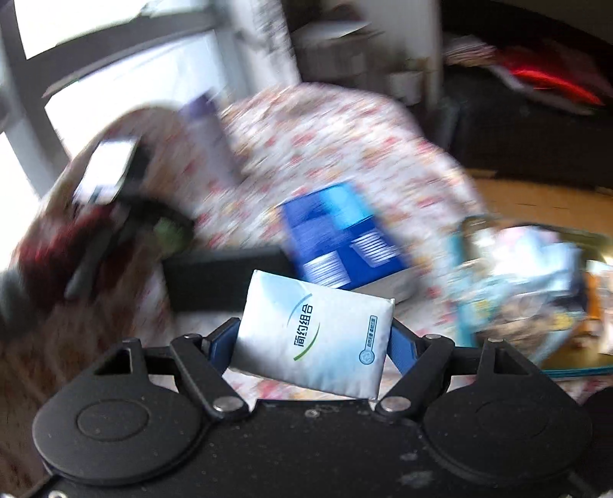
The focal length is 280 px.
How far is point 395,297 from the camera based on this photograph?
271 mm

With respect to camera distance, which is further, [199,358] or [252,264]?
[252,264]

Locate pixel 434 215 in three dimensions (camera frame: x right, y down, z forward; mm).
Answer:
(159, -49, 354)

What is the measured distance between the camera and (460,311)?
0.231m

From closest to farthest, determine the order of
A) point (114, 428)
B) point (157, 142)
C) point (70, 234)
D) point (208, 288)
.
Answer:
point (114, 428), point (70, 234), point (208, 288), point (157, 142)

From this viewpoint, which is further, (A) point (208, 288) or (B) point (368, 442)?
(A) point (208, 288)

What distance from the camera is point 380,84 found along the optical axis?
3.171 feet

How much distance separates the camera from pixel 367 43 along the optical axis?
30.37 inches

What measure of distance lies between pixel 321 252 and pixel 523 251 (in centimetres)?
18.4

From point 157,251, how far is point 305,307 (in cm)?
37.3

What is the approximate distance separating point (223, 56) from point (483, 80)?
1181 millimetres

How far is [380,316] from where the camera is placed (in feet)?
0.376

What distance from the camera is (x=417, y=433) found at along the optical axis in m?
0.046

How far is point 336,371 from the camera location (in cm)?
10.7

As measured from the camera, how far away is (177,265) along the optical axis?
29.9 centimetres

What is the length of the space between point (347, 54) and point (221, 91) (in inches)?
30.23

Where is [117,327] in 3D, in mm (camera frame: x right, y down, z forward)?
(-260, 99, 303)

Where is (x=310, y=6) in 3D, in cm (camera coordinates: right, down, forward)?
(-1.5, -102.3, 86.5)

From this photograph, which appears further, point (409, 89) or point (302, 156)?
point (409, 89)

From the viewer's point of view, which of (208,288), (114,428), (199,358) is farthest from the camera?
(208,288)

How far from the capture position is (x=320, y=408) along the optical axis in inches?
2.23

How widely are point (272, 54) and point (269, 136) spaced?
54.5 centimetres

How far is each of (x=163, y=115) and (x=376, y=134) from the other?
0.427 meters
